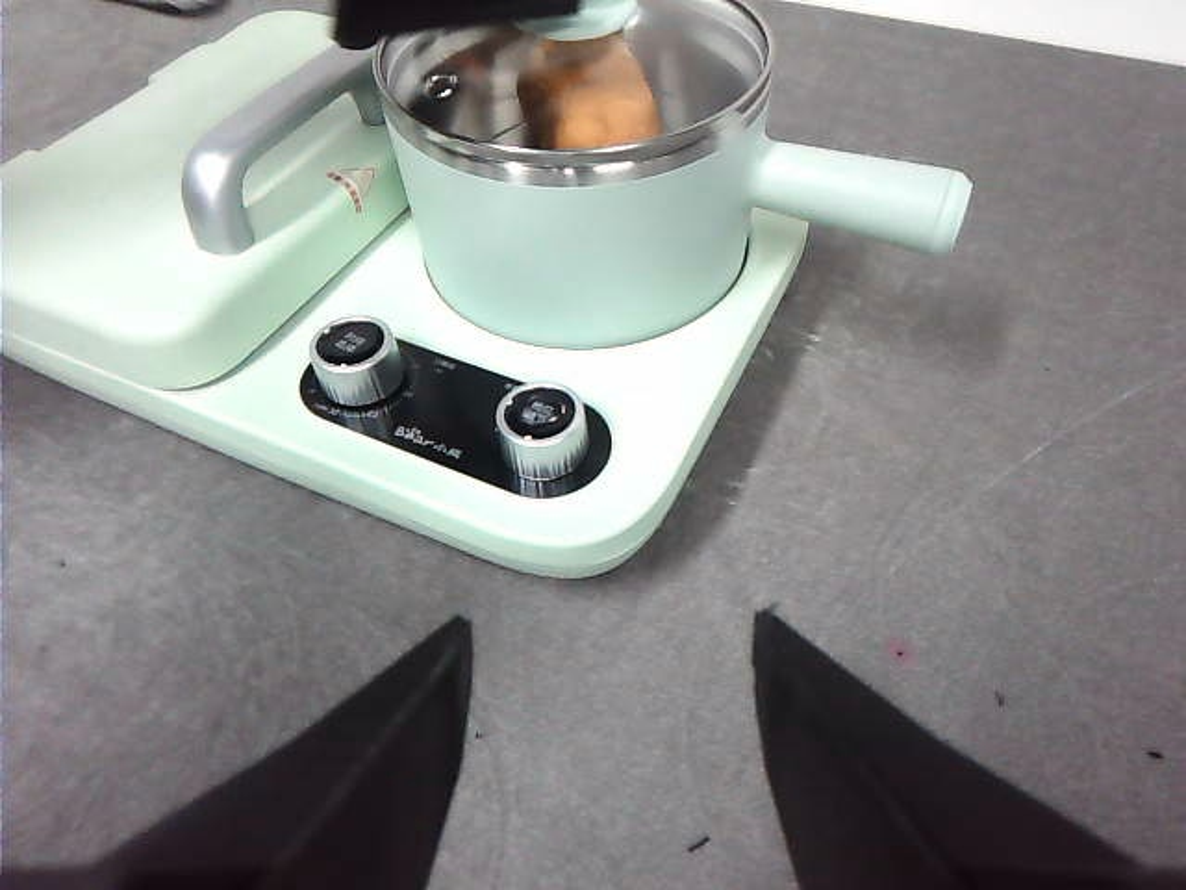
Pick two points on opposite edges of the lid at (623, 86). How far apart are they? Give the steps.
Real span ≈ 14.7 cm
Endpoints: (394, 118), (767, 67)
Span in the image = sqrt((767 - 394)^2 + (118 - 67)^2) = 376 px
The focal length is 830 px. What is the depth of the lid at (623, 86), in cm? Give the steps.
Distance from the camera = focal length * real span / span in the image = 830 * 14.7 / 376 = 32.4 cm
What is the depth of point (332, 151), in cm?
38.7
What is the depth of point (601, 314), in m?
0.341
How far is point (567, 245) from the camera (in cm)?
31.5
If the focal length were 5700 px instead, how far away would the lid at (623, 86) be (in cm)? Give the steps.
Distance from the camera = focal length * real span / span in the image = 5700 * 14.7 / 376 = 222.8 cm
